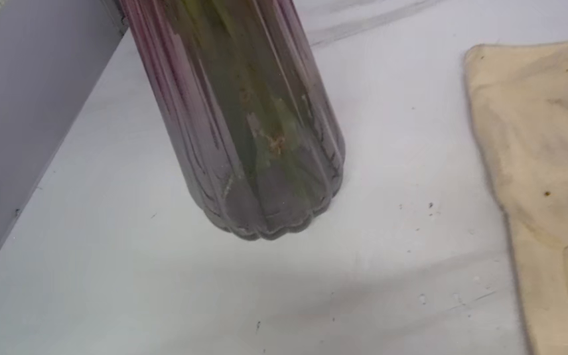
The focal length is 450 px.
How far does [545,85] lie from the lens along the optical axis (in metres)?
0.309

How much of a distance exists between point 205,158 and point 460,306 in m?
0.160

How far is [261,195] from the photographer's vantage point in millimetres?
266

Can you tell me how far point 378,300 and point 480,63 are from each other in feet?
0.615

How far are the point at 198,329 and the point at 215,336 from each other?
1.2cm

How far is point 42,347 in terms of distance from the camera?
281mm

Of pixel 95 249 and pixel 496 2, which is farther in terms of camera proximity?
pixel 496 2

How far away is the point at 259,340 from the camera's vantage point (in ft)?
0.826

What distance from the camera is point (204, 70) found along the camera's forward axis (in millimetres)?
213

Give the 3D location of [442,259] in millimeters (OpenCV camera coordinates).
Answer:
(96, 46, 256)

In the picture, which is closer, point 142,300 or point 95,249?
point 142,300

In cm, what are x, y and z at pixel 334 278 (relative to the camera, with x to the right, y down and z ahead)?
(3.1, 5.8, 26.4)

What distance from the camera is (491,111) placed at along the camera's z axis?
300 mm

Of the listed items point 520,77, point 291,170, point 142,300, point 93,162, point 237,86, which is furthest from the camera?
point 93,162

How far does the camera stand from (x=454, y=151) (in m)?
0.302

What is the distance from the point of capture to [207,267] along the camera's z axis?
0.951 feet

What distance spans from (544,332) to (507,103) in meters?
0.156

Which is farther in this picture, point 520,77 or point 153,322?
point 520,77

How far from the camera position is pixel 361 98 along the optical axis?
352mm

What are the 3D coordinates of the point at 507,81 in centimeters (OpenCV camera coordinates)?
(16.2, -6.4, 31.7)

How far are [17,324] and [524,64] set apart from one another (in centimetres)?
38.5

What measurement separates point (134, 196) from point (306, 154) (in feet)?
0.484

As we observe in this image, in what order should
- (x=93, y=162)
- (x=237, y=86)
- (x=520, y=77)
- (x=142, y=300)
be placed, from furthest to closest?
(x=93, y=162), (x=520, y=77), (x=142, y=300), (x=237, y=86)
